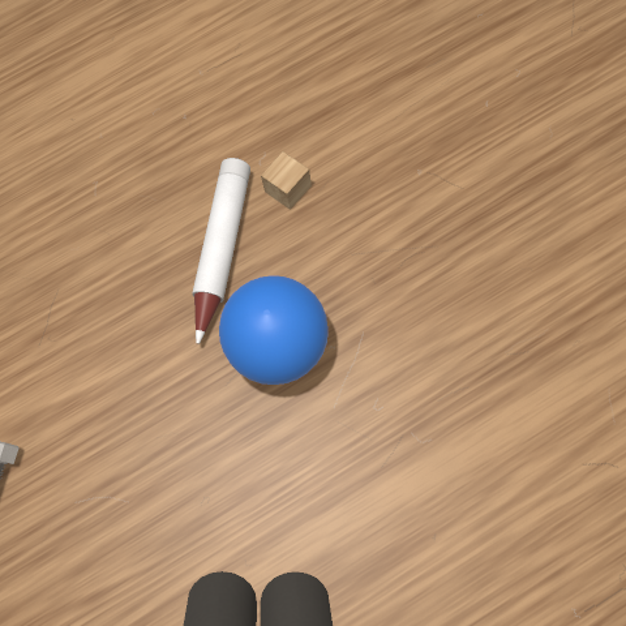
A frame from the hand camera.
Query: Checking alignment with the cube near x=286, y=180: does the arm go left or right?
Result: Right
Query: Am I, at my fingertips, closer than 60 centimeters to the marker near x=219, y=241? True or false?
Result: True
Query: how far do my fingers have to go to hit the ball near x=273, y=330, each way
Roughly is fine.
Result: 1 centimeter to the right, 0 centimeters up, 20 centimeters forward
